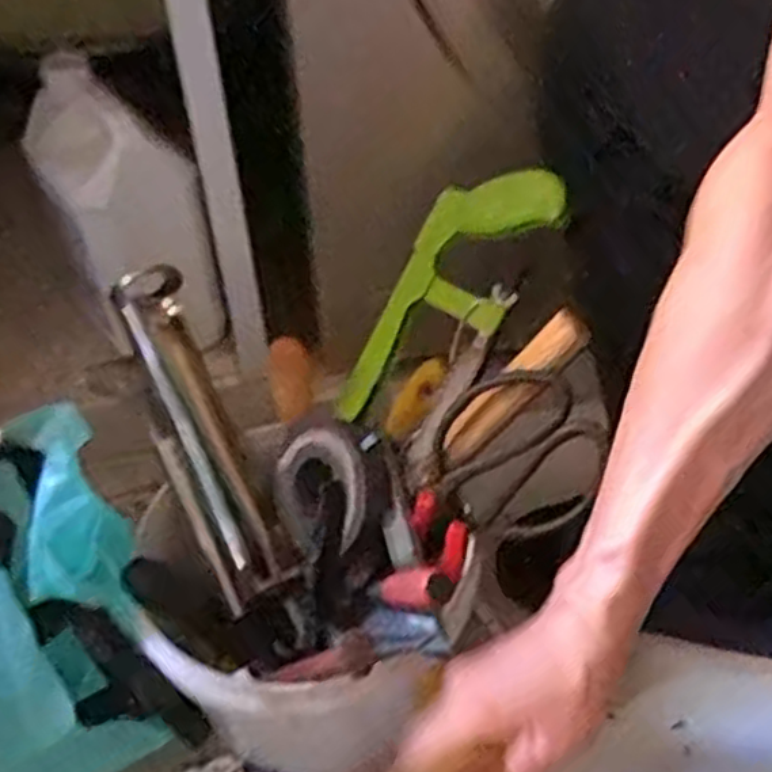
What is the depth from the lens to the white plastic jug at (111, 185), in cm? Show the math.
Edge pixels: (62, 51), (203, 350)
Actual size across the view: about 28.6 cm
Size in the image = sqrt((203 - 62)^2 + (350 - 51)^2) = 331 px
Focal length: about 880 px
Depth = focal length * actual size / size in the image = 880 * 28.6 / 331 = 76.0 cm
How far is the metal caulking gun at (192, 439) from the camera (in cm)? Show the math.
Edge pixels: (132, 272), (260, 594)
Actual size across the view: about 25.4 cm
Size in the image = sqrt((260 - 132)^2 + (594 - 272)^2) = 347 px
Depth = focal length * actual size / size in the image = 880 * 25.4 / 347 = 64.4 cm
